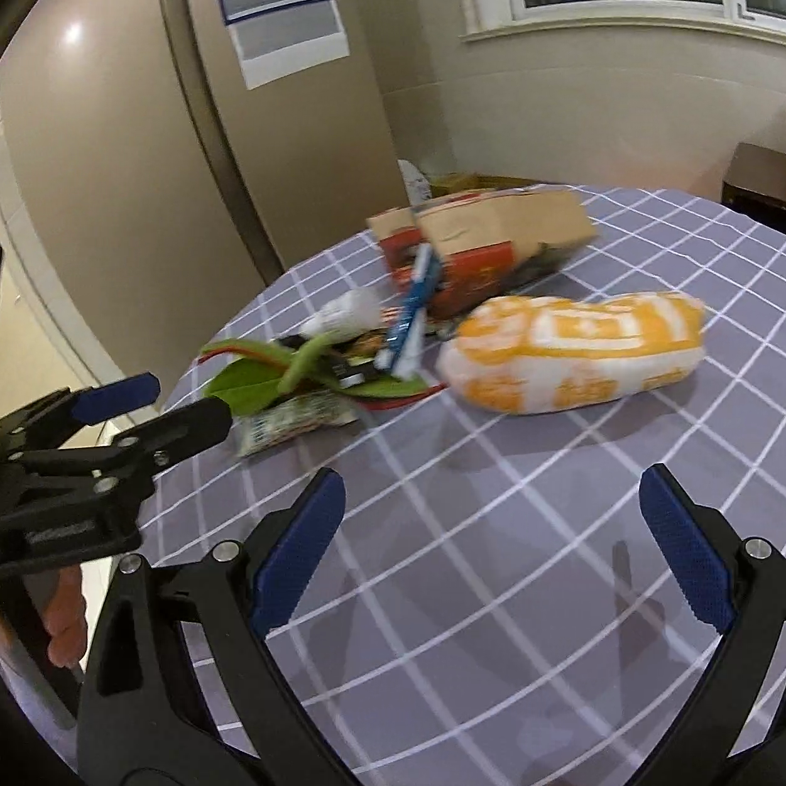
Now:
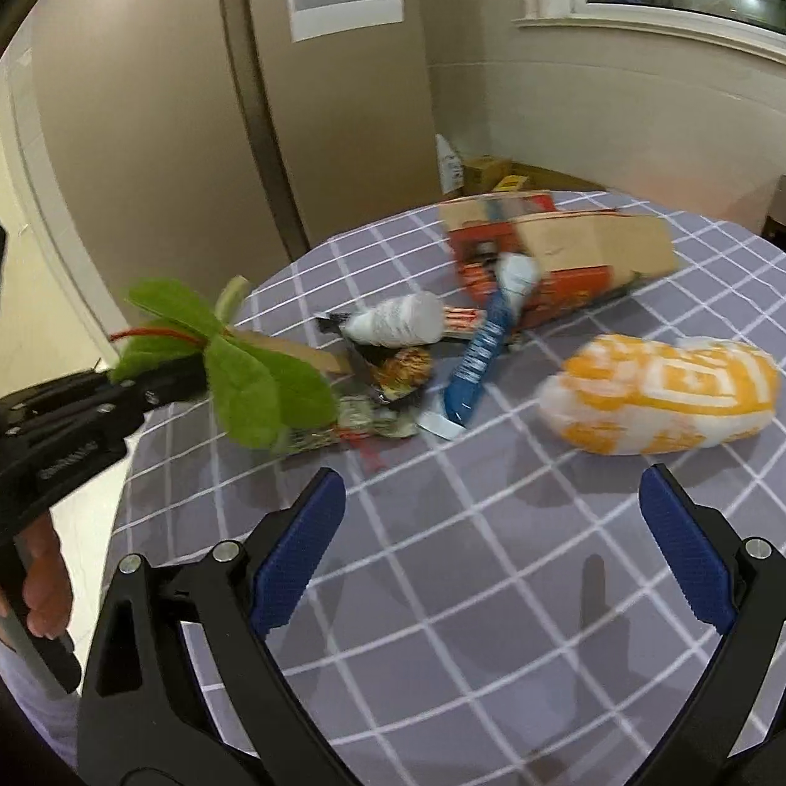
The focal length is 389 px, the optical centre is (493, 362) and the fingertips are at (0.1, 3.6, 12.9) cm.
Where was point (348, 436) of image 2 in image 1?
[299, 429]
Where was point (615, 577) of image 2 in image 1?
[543, 534]
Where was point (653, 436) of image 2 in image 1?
[557, 386]
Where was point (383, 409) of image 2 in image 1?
[326, 401]
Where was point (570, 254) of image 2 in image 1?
[471, 236]
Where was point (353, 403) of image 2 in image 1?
[301, 400]
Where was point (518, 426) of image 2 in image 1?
[446, 401]
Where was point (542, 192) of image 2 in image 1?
[474, 192]
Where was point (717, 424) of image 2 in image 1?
[625, 367]
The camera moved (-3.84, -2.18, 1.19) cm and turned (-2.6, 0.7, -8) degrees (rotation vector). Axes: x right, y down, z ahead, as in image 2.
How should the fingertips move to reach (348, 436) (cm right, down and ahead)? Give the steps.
Match in image 1: (299, 429)
Lens distortion: too large to triangulate
Depth ≈ 17.0 cm
Right of the camera ≈ -6.8 cm
Down from the camera ≈ 3.5 cm
Offset = (right, down, depth) - fingertips = (-6.8, 3.5, 17.0) - (0.1, 3.6, 12.9) = (-6.9, -0.1, 4.1) cm
Would closing now pinch that exact spot? no
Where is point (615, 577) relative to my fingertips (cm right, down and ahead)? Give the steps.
Match in image 1: (543, 534)
Lens distortion: too large to triangulate
Depth ≈ 12.5 cm
Right of the camera ≈ 4.6 cm
Down from the camera ≈ 8.1 cm
Offset = (right, down, depth) - fingertips = (4.6, 8.1, 12.5) - (0.1, 3.6, 12.9) = (4.5, 4.5, -0.4) cm
Would closing now pinch that exact spot? no
